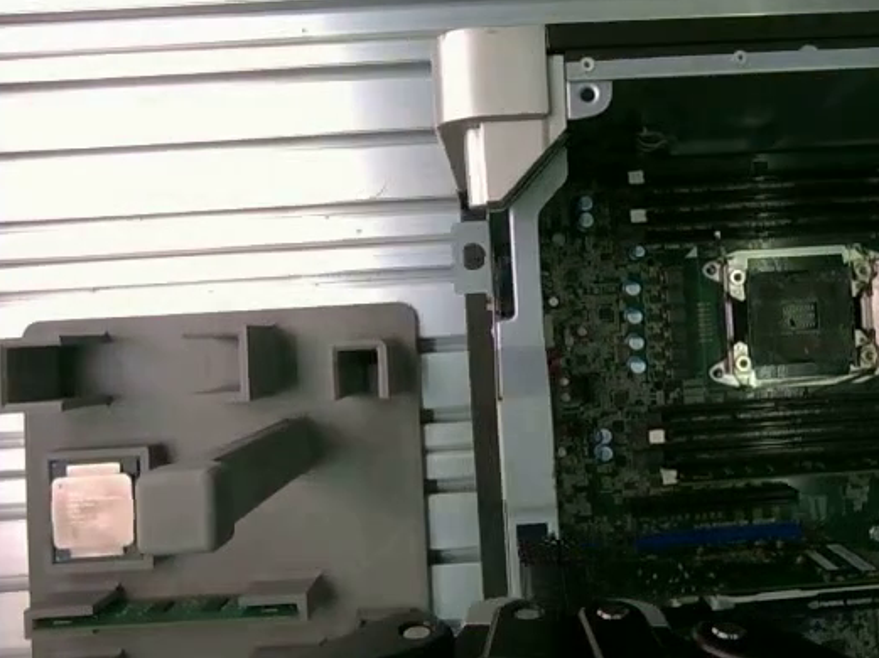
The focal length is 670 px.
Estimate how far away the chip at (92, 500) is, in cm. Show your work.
Actual size: about 5.0 cm
Opposite edges: (92, 464), (92, 557)
Size in pixels = 557 - 464 = 93 px
Distance from the camera = focal length * actual size / size in pixels = 670 * 5.0 / 93 = 36.0 cm
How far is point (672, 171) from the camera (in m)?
0.362
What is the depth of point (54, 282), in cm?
37.7
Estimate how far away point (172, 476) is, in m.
0.232
